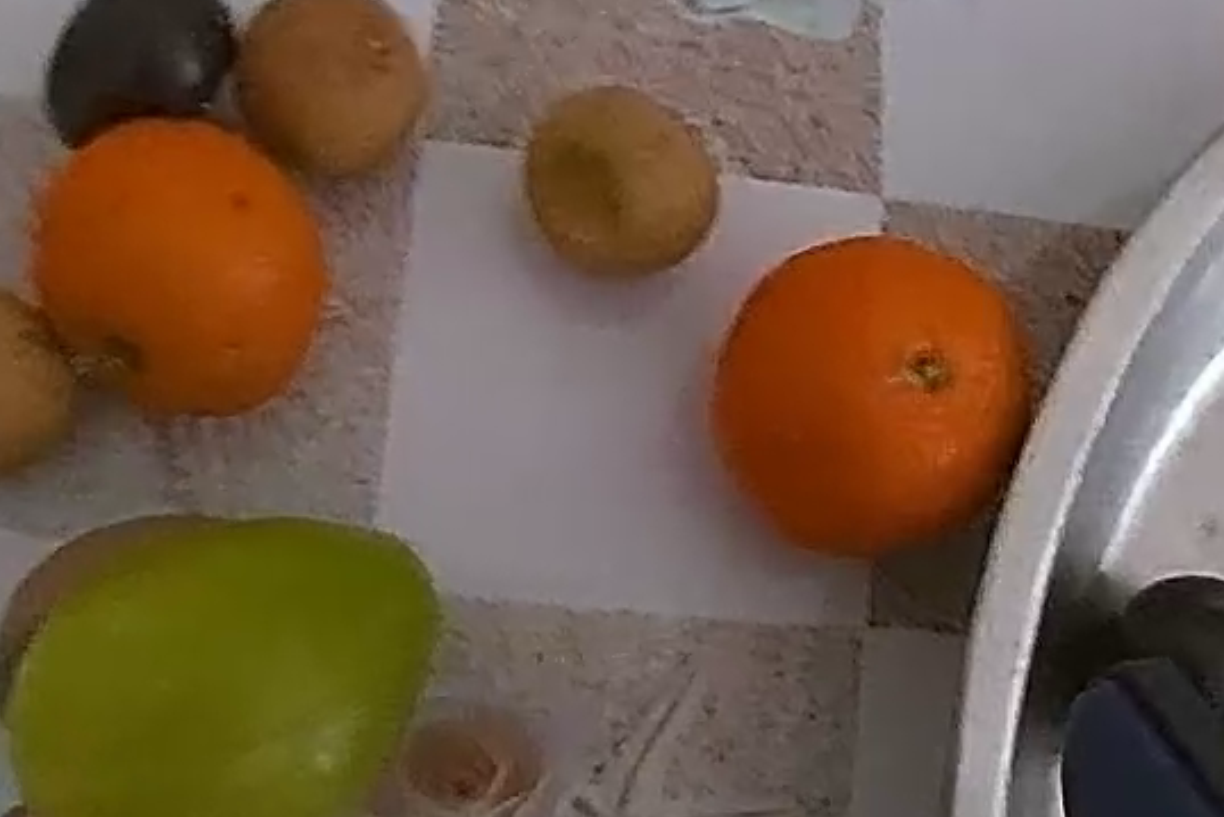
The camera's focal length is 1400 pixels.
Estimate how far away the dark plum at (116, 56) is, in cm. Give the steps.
Actual span ≈ 2.5 cm
Edges: (47, 73), (232, 28)
Span in pixels = √((232 − 47)² + (73 − 28)²) = 190 px
Depth = focal length × actual span / span in pixels = 1400 × 2.5 / 190 = 18.4 cm
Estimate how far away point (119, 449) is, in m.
0.18
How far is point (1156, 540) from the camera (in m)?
0.18
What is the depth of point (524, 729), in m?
0.17
